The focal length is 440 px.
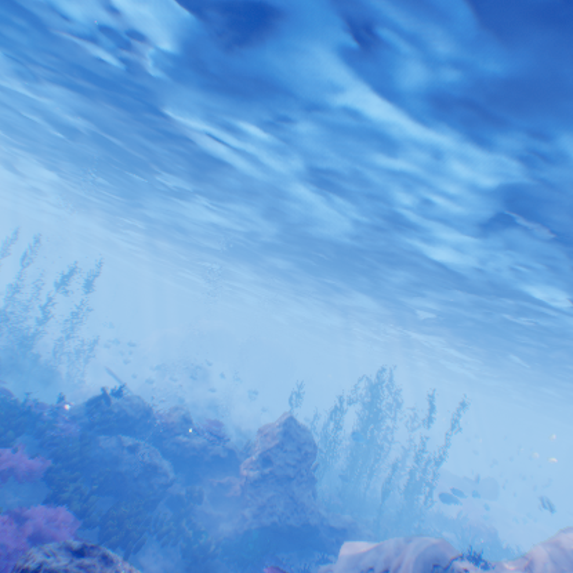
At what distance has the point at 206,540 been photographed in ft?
40.6

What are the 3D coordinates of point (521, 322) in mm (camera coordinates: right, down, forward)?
(12127, 1874, 22250)

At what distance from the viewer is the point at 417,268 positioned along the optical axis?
20.5 m

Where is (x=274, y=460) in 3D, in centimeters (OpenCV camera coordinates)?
(-39, 570, 1423)

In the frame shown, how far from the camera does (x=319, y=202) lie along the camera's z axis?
57.7ft

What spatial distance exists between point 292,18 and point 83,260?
7829 centimetres

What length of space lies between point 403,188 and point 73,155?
18.0 meters

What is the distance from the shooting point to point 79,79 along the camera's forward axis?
15.5 m

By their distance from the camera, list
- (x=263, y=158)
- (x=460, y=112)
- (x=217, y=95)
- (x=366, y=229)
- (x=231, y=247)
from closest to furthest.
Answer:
(x=460, y=112), (x=217, y=95), (x=263, y=158), (x=366, y=229), (x=231, y=247)

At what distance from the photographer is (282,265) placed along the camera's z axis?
29.7 metres

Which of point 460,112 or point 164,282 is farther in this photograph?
point 164,282

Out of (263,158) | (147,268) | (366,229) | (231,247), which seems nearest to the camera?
(263,158)

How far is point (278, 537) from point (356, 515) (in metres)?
9.38

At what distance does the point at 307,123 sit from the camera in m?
12.8

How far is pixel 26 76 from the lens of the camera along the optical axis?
16.9m

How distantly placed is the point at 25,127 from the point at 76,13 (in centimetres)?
1268

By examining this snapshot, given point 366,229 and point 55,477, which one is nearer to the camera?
point 55,477

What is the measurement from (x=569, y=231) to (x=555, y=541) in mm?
8420

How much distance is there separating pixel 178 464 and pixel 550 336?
19.4m

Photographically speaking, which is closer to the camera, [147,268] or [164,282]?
[147,268]

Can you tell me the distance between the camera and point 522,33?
7652 mm

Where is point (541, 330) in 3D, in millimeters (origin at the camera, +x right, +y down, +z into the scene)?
(13230, 2306, 22250)

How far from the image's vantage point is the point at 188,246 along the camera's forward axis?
34958mm
